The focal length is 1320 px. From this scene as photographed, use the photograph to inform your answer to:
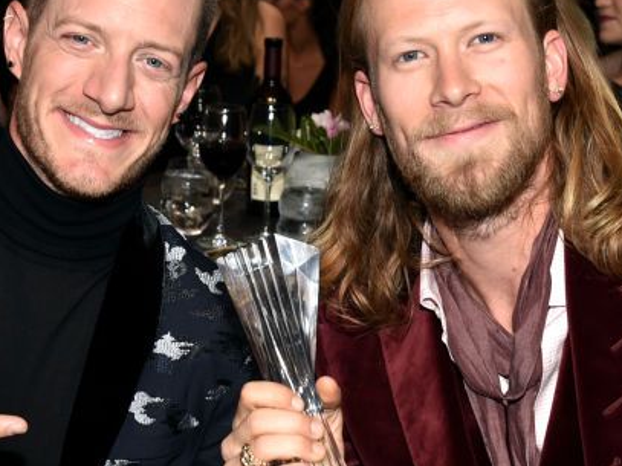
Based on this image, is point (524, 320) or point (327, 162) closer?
point (524, 320)

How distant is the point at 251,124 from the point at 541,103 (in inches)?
71.1

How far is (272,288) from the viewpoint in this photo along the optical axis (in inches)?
61.6

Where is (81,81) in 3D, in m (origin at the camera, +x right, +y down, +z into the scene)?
(-0.32, -0.21, 1.88)

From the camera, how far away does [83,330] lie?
186 cm

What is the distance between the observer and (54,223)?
186 cm

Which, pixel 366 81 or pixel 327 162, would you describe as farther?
pixel 327 162

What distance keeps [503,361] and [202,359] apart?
16.8 inches

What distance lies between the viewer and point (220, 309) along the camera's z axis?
193 centimetres

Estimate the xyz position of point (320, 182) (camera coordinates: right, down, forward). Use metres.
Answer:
(0.02, -0.12, 3.15)

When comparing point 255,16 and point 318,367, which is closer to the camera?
point 318,367

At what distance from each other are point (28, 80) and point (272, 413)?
693 mm

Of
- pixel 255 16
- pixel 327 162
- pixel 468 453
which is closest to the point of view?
pixel 468 453

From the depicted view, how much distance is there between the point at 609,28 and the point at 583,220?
114 inches

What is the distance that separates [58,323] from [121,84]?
0.35m

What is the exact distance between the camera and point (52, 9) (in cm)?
193

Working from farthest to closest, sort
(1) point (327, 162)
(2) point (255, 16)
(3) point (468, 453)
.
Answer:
1. (2) point (255, 16)
2. (1) point (327, 162)
3. (3) point (468, 453)

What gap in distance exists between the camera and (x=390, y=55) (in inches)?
75.4

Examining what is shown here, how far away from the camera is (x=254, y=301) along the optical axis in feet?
5.15

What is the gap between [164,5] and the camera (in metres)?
1.92

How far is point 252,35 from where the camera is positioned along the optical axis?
4550 mm

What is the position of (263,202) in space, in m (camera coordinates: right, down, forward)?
(-0.12, -0.08, 3.46)

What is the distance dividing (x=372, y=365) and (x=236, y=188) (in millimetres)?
2094
